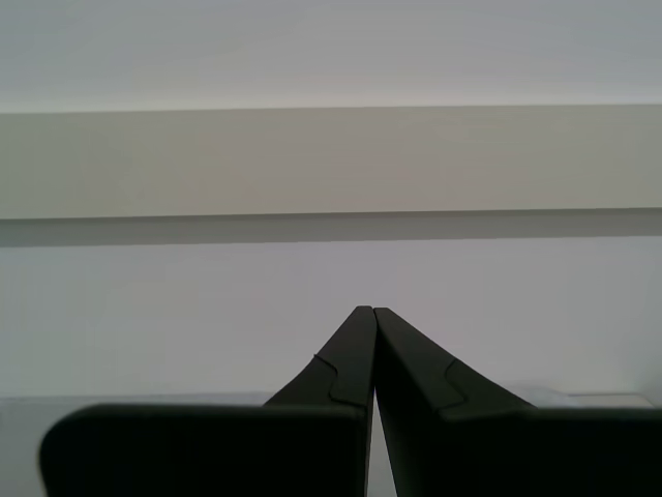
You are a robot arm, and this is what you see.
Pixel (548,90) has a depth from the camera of 0.402 meters.
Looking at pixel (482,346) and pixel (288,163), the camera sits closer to pixel (288,163).
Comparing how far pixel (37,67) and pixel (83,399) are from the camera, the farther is pixel (83,399).
